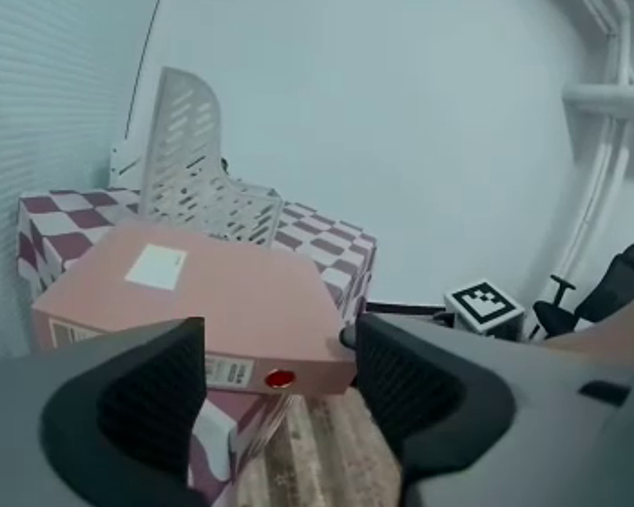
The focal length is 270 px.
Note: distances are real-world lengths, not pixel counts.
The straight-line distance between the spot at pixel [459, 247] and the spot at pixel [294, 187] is 107.9 centimeters.
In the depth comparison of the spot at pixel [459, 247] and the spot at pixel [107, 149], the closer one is the spot at pixel [107, 149].
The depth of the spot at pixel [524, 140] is 147.6 centimeters.
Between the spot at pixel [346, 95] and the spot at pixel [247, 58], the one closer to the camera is the spot at pixel [247, 58].
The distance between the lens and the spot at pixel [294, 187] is 123.9 centimeters.
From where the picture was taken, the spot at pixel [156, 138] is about 35.8 centimeters away.
